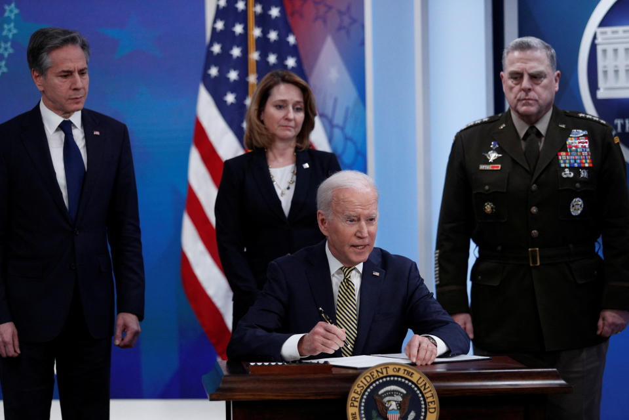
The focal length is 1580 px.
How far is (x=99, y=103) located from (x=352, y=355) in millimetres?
4727

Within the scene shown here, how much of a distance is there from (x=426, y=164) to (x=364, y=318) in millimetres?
4231

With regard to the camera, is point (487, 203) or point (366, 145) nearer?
point (487, 203)

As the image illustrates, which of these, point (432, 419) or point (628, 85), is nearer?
point (432, 419)

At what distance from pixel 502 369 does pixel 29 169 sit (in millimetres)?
2361

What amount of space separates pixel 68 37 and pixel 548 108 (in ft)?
6.16

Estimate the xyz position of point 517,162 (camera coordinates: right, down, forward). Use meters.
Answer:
(0.80, -0.19, 6.19)

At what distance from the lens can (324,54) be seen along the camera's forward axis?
9.03 metres

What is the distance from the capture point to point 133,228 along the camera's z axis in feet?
19.8

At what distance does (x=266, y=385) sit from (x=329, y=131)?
5.48 metres

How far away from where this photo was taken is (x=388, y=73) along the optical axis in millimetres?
9104

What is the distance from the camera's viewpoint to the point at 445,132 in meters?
9.16

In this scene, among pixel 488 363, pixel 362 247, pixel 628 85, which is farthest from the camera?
pixel 628 85

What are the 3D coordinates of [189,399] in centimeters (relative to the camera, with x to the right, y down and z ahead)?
(-73, 110, 920)

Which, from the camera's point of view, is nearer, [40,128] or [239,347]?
[239,347]

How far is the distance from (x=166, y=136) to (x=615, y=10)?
2.64 meters

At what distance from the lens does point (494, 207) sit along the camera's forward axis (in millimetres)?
6172

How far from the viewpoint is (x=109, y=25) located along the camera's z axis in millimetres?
9127

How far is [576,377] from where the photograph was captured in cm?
602

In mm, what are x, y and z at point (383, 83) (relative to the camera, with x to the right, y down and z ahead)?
(398, -726, 9088)

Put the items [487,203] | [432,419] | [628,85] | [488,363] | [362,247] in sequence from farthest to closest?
[628,85] → [487,203] → [362,247] → [488,363] → [432,419]

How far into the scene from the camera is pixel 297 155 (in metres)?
6.84

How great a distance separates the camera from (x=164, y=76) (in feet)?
30.0
